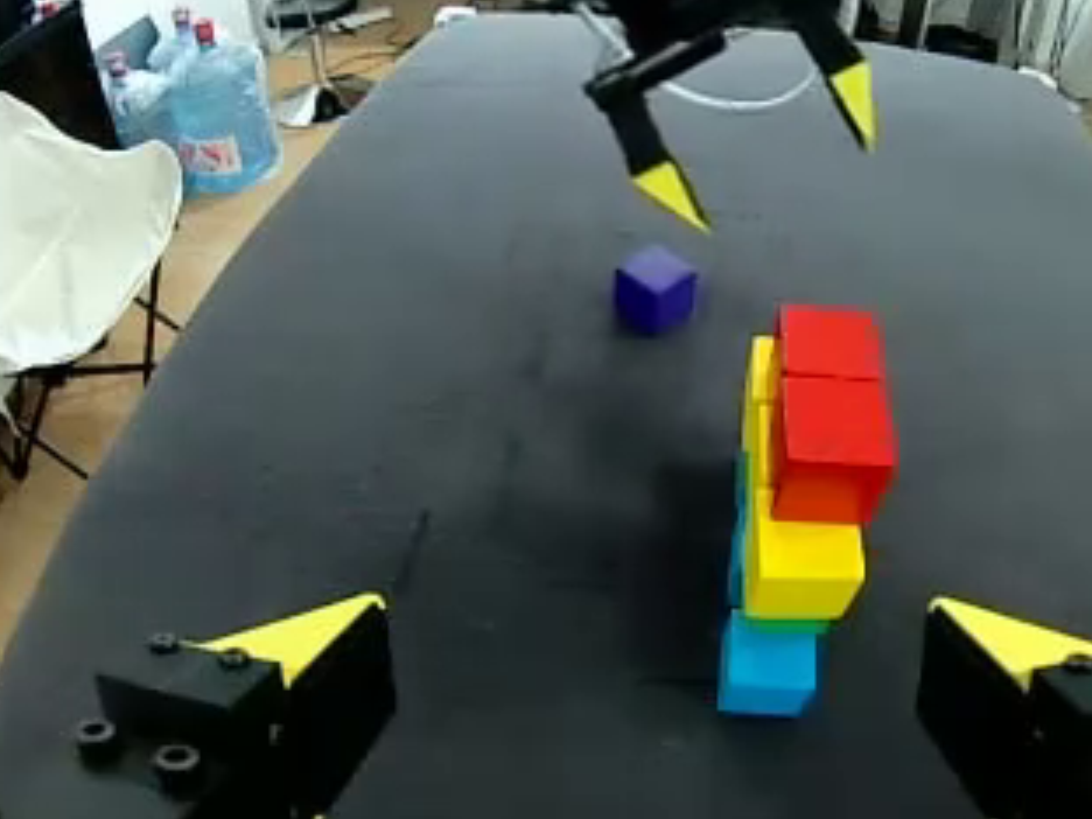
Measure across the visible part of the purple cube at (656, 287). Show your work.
Real size ≈ 4.9 cm
Opposite edges: (656, 246), (656, 337)
Size in the image = 337 − 246 = 91 px
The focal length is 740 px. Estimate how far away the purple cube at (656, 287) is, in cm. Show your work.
Depth = focal length × real size ÷ size in the image = 740 × 4.9 ÷ 91 = 39.8 cm
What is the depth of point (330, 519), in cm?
29.7
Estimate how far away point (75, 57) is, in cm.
122.4
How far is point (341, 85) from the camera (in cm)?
226.7
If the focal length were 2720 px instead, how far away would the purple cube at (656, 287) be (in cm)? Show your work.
Depth = focal length × real size ÷ size in the image = 2720 × 4.9 ÷ 91 = 146.5 cm
